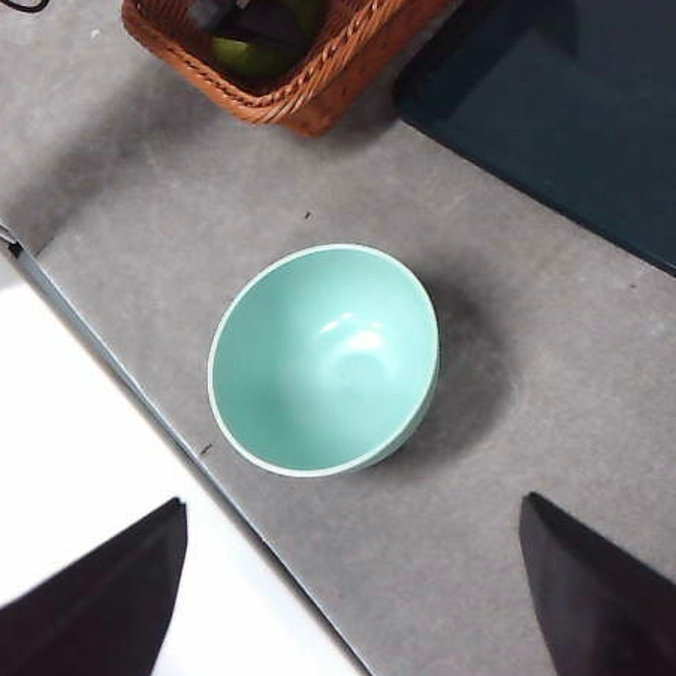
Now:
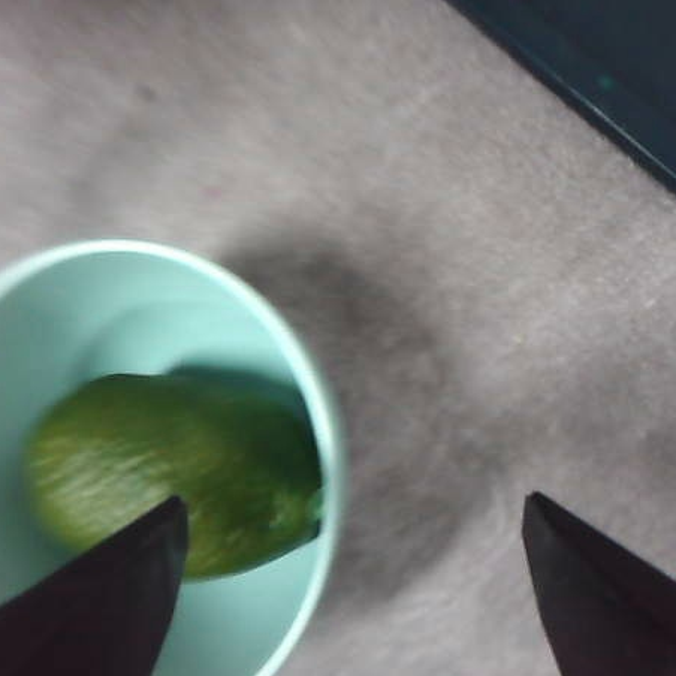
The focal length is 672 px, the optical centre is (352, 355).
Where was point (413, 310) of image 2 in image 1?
[460, 299]
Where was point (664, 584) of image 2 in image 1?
on the gripper
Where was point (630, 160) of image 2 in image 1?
[564, 217]
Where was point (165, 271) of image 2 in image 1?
[338, 266]
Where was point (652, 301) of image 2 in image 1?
[583, 278]
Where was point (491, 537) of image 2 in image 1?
[513, 407]
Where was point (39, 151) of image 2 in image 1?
[246, 249]
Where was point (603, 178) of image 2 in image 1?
[551, 226]
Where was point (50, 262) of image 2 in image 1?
[283, 264]
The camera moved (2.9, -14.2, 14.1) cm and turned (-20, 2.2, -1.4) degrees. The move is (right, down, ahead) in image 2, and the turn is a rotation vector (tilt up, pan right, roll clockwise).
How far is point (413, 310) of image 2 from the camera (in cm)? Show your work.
Same point in image 1: (460, 299)
Lens distortion: small
With the camera's turn undone = (460, 299) rotated by (20, -2.2, 1.4) degrees = (447, 49)
Shift in y = 49 - 310 = -261 px
Pixels from centre = 49 - 355 = -306 px
Depth = (focal length * move down - pixels from centre * move ahead) / shift = (672 * (-14.2) - (-306) * 14.1) / (-261) = (-9542.4 - (-4314.6)) / (-261) = -5227.8 / (-261) = 20.0 cm
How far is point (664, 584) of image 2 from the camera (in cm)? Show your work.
Same point in image 1: it moves with the camera, so can't triangulate
Depth by eye: about 8.8 cm
